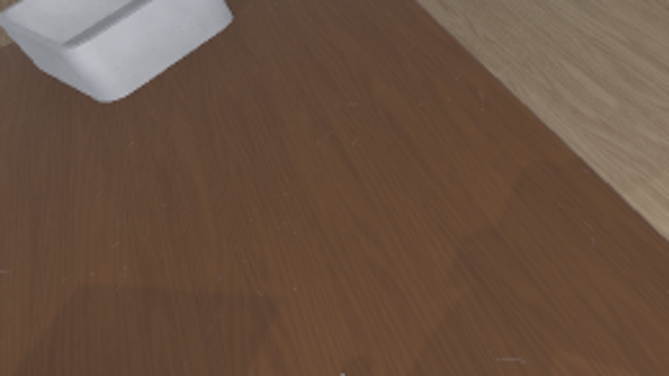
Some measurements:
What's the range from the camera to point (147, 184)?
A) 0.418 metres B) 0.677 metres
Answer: A
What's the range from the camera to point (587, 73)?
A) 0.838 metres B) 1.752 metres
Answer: B
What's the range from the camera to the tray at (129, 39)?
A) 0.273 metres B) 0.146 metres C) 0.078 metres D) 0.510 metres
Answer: D
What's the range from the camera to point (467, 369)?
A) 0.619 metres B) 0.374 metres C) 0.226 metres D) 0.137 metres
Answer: C
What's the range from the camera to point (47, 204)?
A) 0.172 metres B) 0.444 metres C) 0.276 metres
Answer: B
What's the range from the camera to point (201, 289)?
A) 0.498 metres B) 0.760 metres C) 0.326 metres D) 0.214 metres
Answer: C
